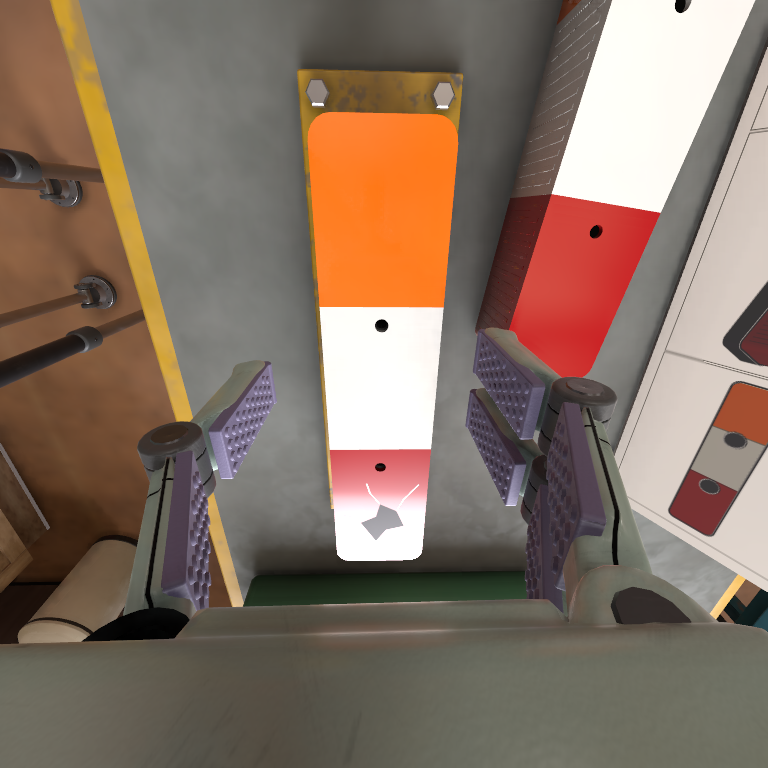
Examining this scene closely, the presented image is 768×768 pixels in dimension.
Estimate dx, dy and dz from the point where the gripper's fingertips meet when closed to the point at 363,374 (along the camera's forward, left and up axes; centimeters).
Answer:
(4.7, 0.7, 1.0)

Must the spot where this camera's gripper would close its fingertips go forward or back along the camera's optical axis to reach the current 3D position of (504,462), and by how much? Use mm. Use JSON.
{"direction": "back", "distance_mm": 20}

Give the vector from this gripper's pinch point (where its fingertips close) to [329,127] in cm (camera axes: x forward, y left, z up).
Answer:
(0.1, 1.7, 10.2)

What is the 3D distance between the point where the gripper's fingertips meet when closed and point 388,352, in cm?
4.7

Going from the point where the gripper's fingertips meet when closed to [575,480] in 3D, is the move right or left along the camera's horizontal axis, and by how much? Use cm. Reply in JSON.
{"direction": "right", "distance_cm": 3.7}

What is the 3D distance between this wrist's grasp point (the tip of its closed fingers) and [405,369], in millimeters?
50

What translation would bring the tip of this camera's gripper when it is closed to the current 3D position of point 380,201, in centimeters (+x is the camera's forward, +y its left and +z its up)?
(1.2, -0.2, 8.0)

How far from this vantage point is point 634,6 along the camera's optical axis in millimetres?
140

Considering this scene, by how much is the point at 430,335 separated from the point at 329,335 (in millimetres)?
49

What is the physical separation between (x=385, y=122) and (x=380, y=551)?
23.8 cm

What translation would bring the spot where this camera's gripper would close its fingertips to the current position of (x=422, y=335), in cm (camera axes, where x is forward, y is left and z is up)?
(3.8, -2.3, 2.8)

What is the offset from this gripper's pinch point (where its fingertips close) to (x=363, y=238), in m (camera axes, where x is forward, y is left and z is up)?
(0.018, 0.005, 0.067)

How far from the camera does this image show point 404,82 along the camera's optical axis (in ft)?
0.618

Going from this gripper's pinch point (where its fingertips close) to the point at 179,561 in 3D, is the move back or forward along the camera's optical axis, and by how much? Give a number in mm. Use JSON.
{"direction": "back", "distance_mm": 71}

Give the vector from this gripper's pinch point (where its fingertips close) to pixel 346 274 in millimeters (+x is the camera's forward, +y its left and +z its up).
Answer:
(25, 13, 54)

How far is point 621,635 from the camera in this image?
0.034m

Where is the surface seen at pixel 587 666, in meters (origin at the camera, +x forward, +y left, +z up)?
(0.032, -0.019, -0.026)

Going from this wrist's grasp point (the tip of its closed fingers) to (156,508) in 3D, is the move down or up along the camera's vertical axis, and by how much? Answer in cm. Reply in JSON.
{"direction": "down", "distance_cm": 2.2}

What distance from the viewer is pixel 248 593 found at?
358 mm

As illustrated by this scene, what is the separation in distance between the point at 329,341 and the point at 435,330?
5.2cm
